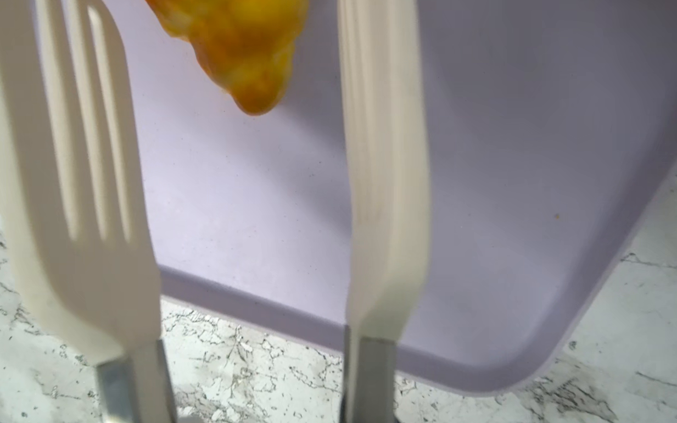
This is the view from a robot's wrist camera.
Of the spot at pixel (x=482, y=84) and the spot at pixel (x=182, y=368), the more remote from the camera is the spot at pixel (x=182, y=368).
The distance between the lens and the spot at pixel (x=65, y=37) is 62 millimeters.
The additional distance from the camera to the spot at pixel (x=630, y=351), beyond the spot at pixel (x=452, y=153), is 50 millimeters.
